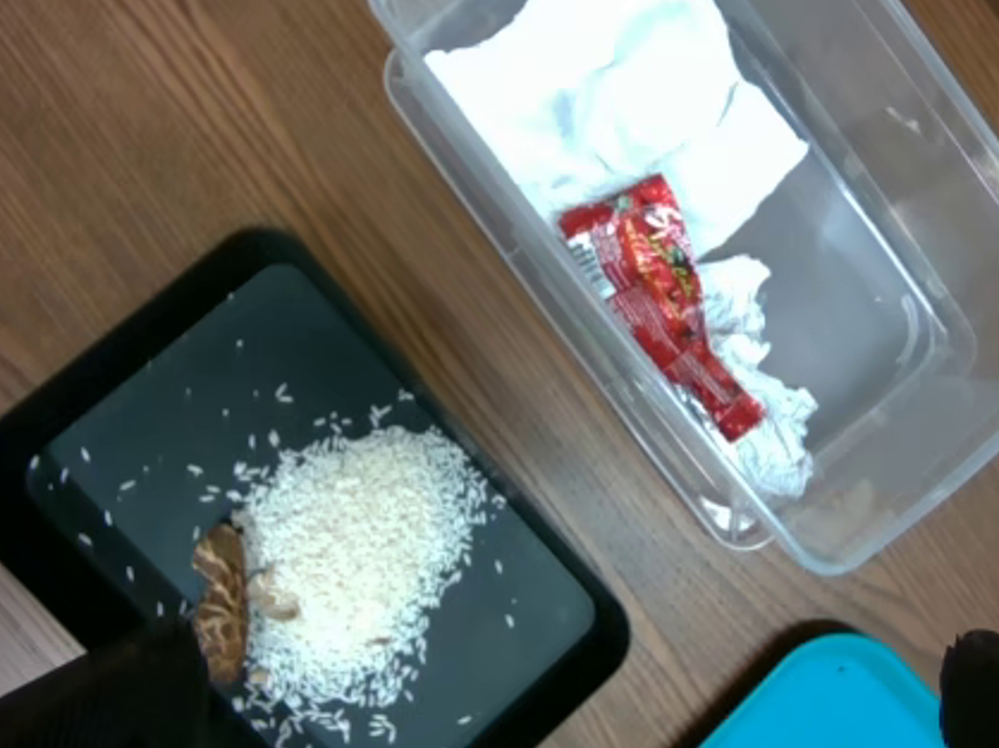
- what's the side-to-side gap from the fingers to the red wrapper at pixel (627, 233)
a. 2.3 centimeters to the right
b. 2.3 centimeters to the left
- a
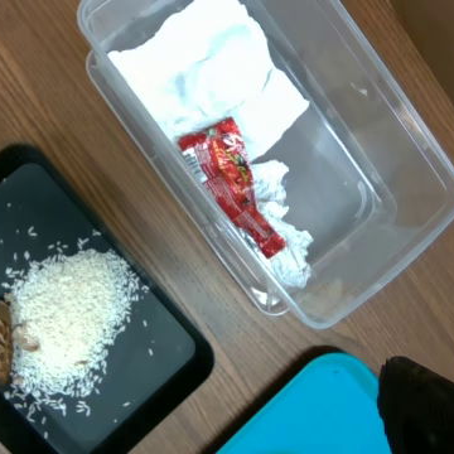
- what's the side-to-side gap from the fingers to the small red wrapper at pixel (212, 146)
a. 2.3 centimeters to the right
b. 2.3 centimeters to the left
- a
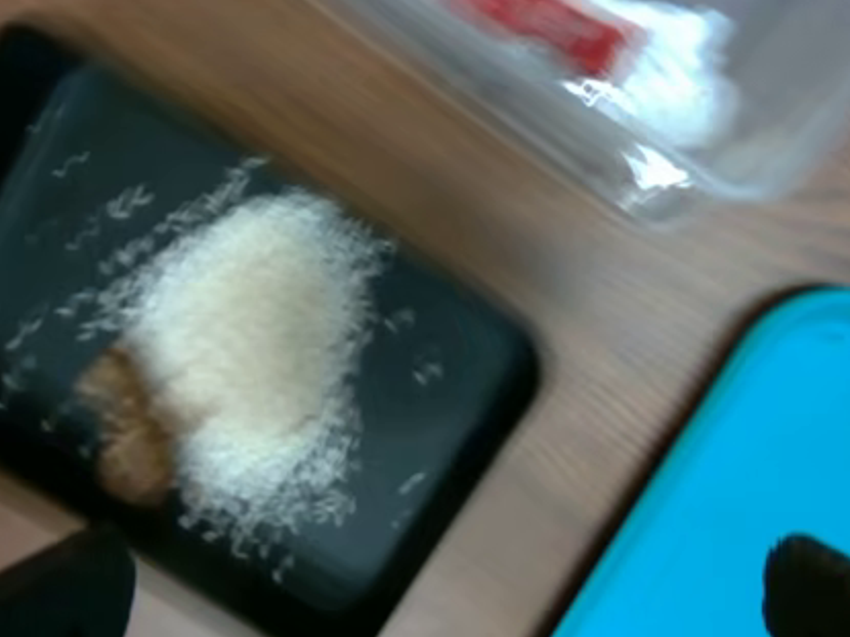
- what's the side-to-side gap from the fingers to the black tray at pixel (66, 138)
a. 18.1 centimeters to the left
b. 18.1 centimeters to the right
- a
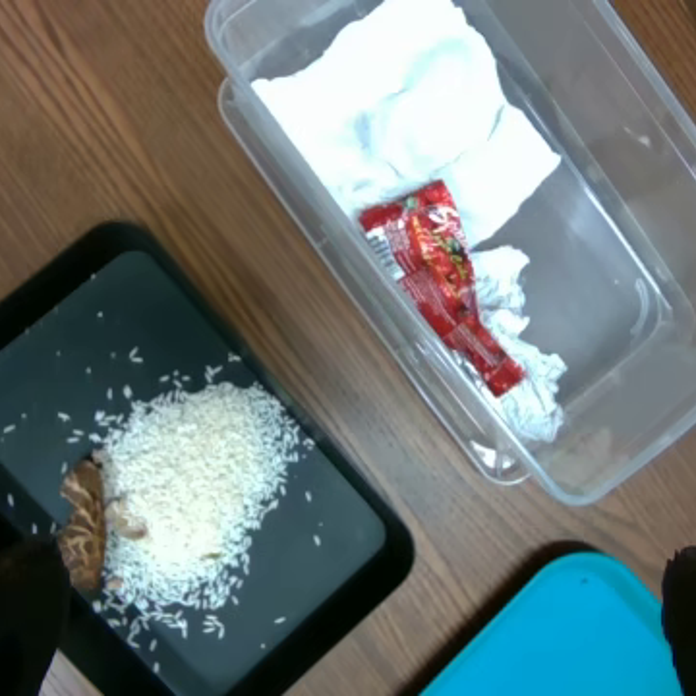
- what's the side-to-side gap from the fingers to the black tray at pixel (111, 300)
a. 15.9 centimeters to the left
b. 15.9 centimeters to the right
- a
